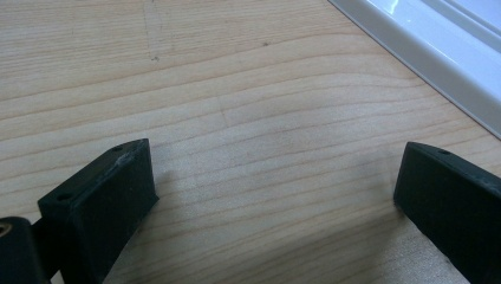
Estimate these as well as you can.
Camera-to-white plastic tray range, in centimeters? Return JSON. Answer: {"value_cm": 11.9}
